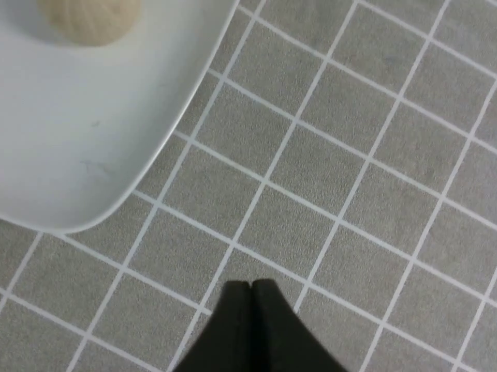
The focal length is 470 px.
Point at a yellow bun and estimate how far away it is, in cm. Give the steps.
Location: (93, 21)
Opposite edges: (50, 22), (133, 22)
Span in pixels = 133 - 50 = 83 px
Actual span: about 4.1 cm
Distance from the camera = focal length * actual span / span in pixels = 470 * 4.1 / 83 = 23.2 cm
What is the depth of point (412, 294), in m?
0.28
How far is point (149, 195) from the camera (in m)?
0.27
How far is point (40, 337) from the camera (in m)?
0.26
